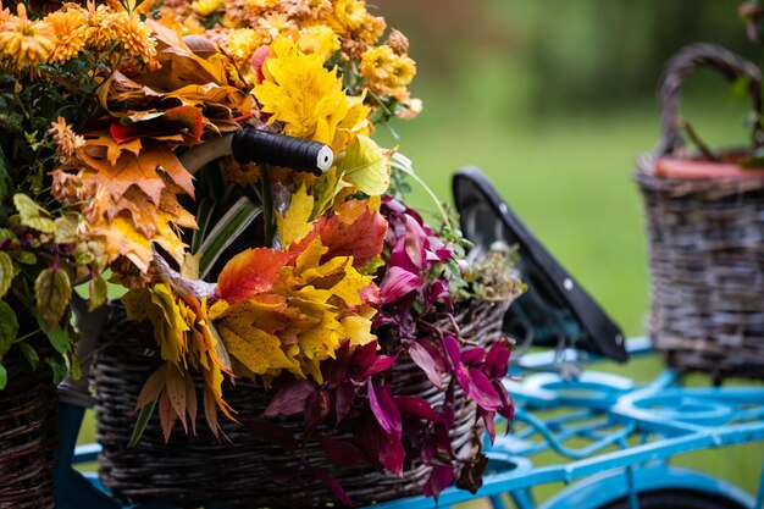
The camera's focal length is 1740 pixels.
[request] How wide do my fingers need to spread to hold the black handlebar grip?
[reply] 0.03m.
